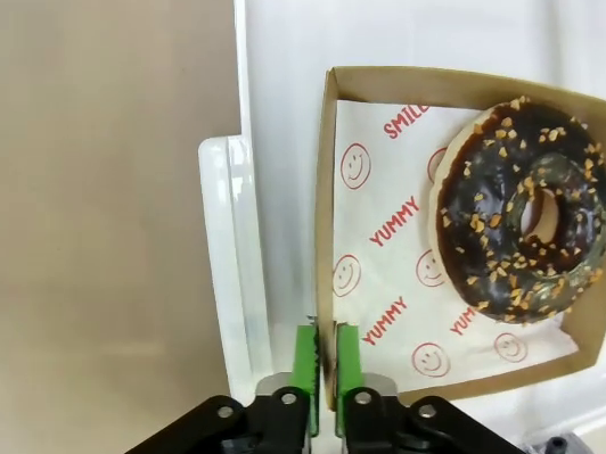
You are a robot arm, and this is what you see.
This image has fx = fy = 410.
real distance the brown cardboard tray at [322, 242] to point [187, 419]: 8.5 centimeters
point [164, 439] depth from viewpoint: 8.4 centimeters
the brown cardboard tray at [322, 242] z-depth: 15.7 centimeters
depth at point [37, 274]: 16.8 centimeters
farther from camera (point [187, 419] vs point [72, 134]): Point [72, 134]
point [453, 84] observed depth: 14.2 centimeters
